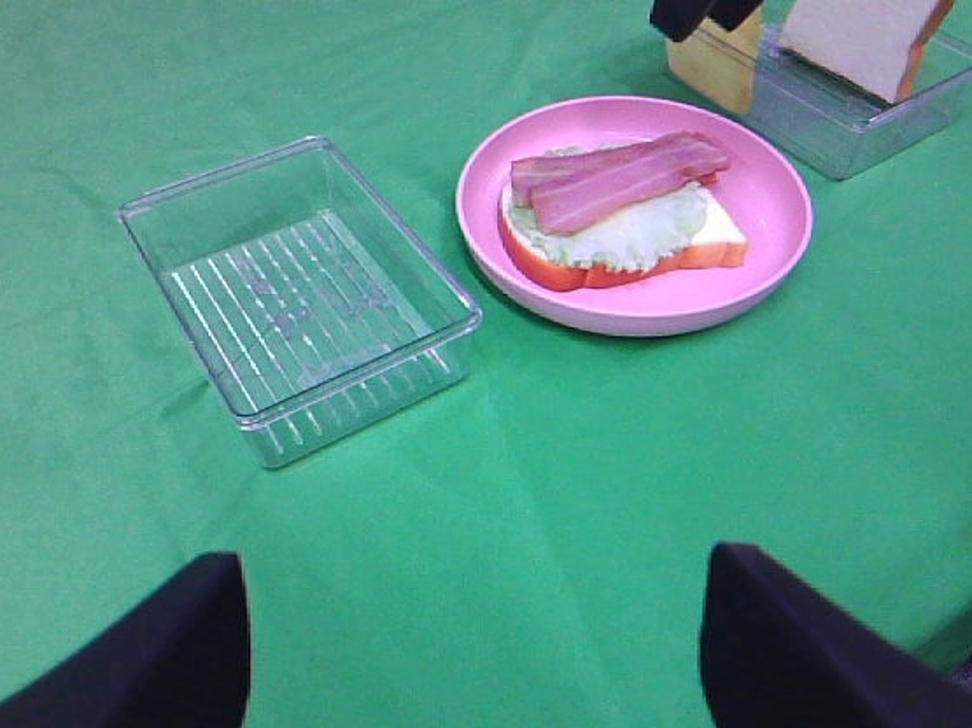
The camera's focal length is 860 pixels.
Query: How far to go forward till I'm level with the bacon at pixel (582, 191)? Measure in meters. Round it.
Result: about 0.43 m
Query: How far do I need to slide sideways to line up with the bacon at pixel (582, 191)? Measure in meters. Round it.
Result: right: 0.07 m
